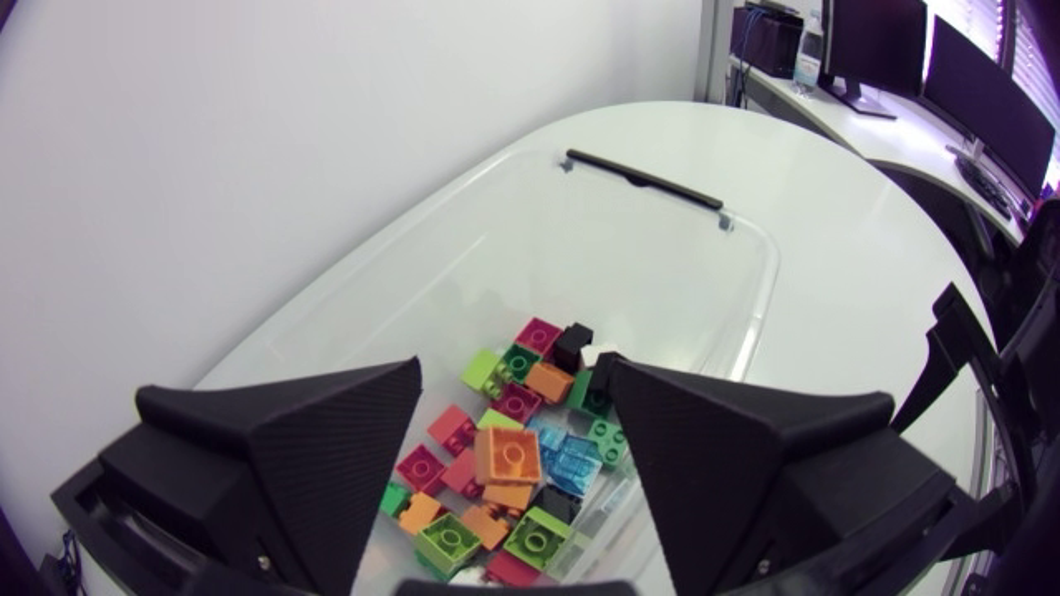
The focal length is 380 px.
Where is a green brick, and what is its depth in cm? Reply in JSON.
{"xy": [535, 540], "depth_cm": 19.3}
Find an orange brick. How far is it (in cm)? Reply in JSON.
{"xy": [550, 381], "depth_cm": 28.2}
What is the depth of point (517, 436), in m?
0.228
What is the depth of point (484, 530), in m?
0.206
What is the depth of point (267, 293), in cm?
40.8
